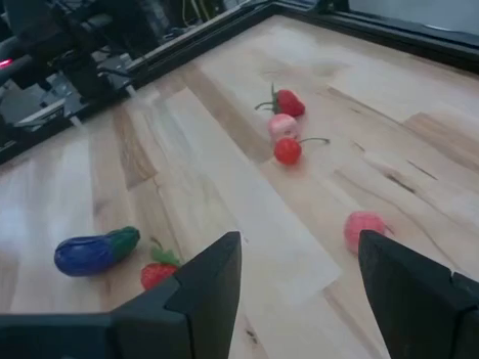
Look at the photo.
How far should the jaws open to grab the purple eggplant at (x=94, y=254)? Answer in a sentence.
Width-wise, the purple eggplant at (x=94, y=254) comes in at 31 mm.
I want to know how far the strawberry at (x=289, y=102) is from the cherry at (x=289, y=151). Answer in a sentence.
The estimated distance from the cherry at (x=289, y=151) to the strawberry at (x=289, y=102) is 77 mm.
